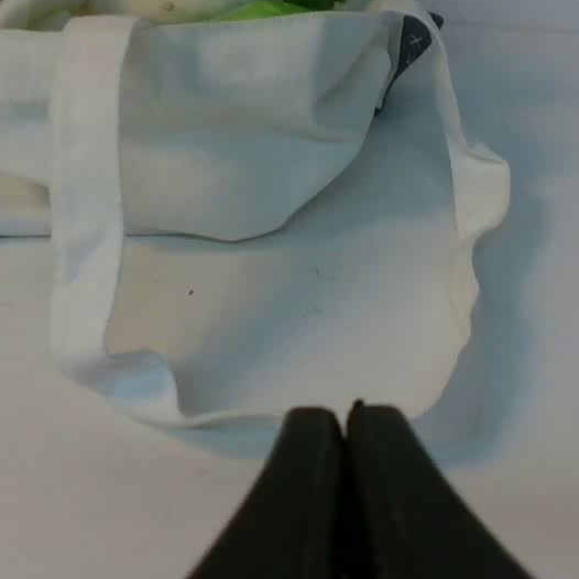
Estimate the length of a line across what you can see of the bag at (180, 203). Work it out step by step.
Real size ≈ 15.3 cm
Edge pixels: (69, 375), (304, 14)
Apparent size = sqrt((304 - 69)^2 + (375 - 14)^2) = 431 px
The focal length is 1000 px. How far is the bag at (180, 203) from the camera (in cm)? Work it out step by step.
Distance = focal length * real size / apparent size = 1000 * 15.3 / 431 = 35.5 cm
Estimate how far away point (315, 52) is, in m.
0.37
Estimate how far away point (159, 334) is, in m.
0.36
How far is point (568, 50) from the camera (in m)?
0.55
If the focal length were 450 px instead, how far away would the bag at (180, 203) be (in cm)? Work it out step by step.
Distance = focal length * real size / apparent size = 450 * 15.3 / 431 = 16.0 cm
